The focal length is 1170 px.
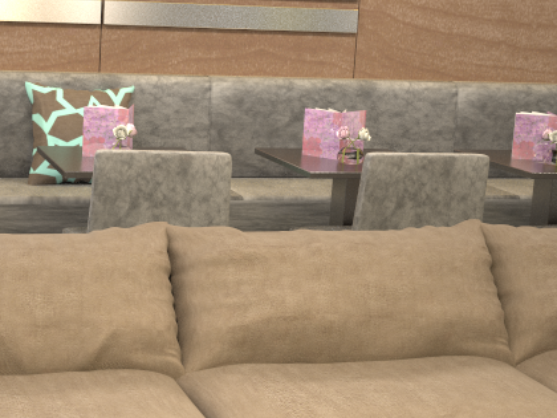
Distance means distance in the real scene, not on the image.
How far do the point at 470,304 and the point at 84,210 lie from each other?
1701 millimetres

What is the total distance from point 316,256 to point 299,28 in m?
2.29

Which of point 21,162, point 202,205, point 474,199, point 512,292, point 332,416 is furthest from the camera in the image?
point 21,162

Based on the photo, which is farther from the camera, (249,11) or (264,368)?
(249,11)

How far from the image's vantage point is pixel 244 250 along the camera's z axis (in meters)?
2.59

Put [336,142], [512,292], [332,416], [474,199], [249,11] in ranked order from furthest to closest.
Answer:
[249,11], [336,142], [474,199], [512,292], [332,416]

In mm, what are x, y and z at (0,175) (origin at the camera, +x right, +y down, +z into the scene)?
(-1035, -124, 4293)

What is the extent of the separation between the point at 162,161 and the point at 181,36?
1.58 m

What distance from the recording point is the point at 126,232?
2.59 meters

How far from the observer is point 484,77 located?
5.13 meters

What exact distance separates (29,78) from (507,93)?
1.98 metres

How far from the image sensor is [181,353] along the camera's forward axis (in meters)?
2.54

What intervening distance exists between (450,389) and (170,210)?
1003mm

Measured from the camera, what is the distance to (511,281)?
2854 millimetres

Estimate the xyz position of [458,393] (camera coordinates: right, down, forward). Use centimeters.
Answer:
(37, 38, 251)

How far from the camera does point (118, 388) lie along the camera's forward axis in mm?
2376

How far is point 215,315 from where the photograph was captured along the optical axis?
100 inches

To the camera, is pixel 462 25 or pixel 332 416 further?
pixel 462 25

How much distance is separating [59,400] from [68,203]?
1.79 metres

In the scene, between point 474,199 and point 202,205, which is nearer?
point 202,205

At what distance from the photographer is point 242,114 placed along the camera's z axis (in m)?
4.59

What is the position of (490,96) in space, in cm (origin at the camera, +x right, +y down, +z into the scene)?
(86, -46, 496)

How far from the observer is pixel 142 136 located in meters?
4.46
